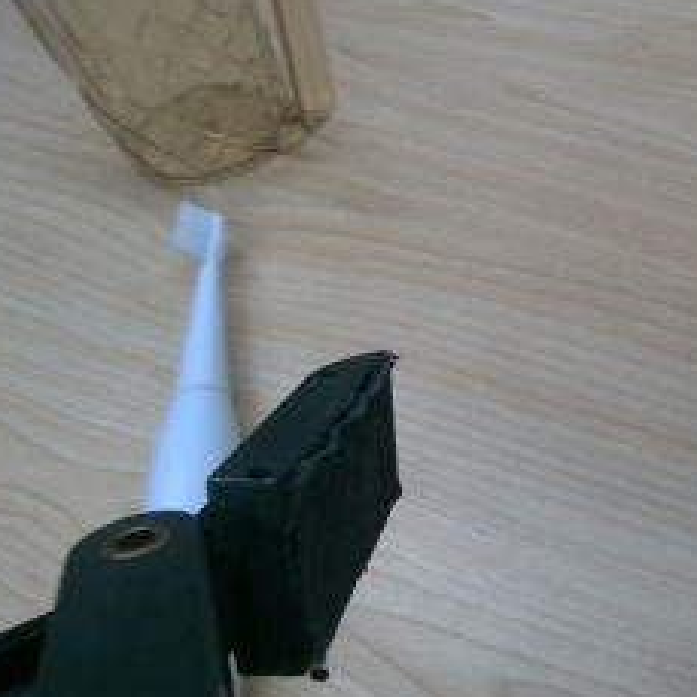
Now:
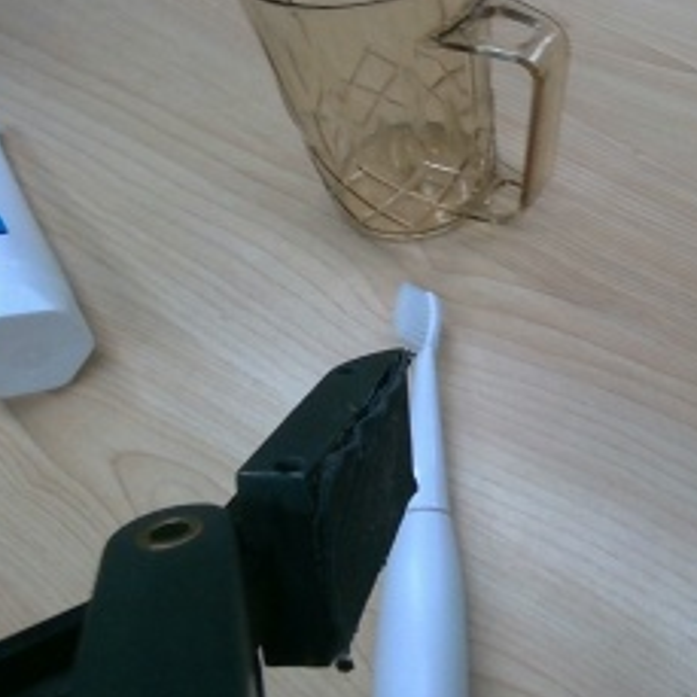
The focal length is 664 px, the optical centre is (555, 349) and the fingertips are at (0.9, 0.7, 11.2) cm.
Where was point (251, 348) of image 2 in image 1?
[38, 294]
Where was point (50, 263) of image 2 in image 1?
out of view
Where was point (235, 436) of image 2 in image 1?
[14, 372]
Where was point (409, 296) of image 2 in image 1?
[189, 213]
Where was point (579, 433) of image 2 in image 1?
[373, 319]
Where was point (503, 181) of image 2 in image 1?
[296, 118]
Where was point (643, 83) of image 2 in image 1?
[437, 32]
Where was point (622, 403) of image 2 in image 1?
[414, 288]
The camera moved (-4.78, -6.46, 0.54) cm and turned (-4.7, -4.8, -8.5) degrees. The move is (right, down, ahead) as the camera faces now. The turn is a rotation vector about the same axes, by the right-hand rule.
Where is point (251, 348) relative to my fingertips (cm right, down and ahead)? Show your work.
In image 1: (38, 294)
Lens distortion: small
Corrected for the turn = (38, 294) rotated by (4.7, 4.8, 8.5) degrees = (132, 175)
Disparity in y = 175 - 348 = -173 px
Pixels from centre = 175 - 349 = -174 px
Depth = (focal length × move down - pixels from centre × move ahead) / disparity = (664 × (-6.46) - (-174) × 0.54) / (-173) = (-4289.44 - (-93.96)) / (-173) = -4195.48 / (-173) = 24.3 cm
Right of the camera = (x - centre x) × depth / focal length = (251 - 555) × 24.3 / 664 = -11.1 cm
Down from the camera = (y - centre y) × depth / focal length = (348 - 349) × 24.3 / 664 = 0.0 cm
Offset = (right, down, depth) - fingertips = (-11.1, 0.0, 24.3) - (0.9, 0.7, 11.2) = (-12.0, -0.7, 13.1) cm
Would the fingertips close on that exact spot? no
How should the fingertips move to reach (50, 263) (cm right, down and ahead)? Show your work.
In image 1: out of view, so can't triangulate
Estimated depth ≈ 23.5 cm
Right of the camera ≈ -18.1 cm
Down from the camera ≈ -3.1 cm
Offset = (right, down, depth) - fingertips = (-18.1, -3.1, 23.5) - (0.9, 0.7, 11.2) = (-19.0, -3.8, 12.3) cm
Would the fingertips close on that exact spot? no
